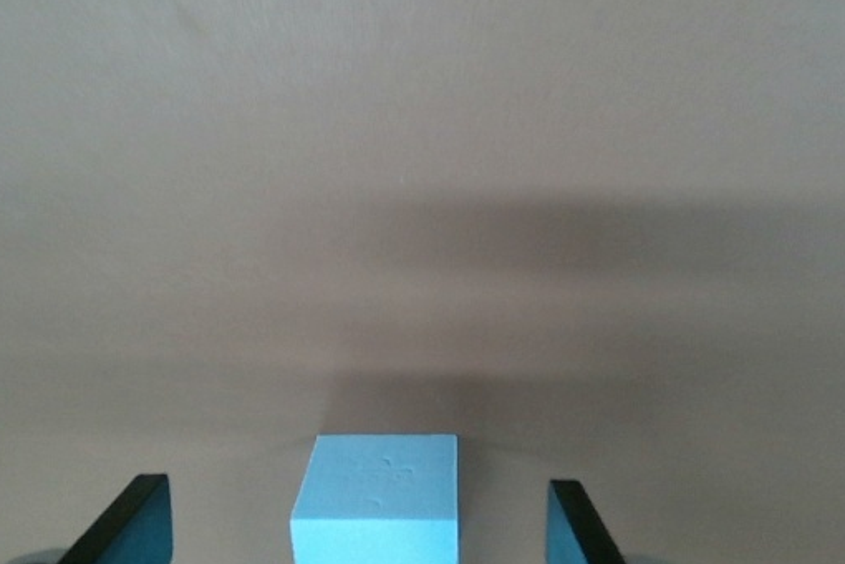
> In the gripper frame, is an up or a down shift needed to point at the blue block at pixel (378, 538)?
down
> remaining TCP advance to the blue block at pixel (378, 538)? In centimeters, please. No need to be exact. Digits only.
5
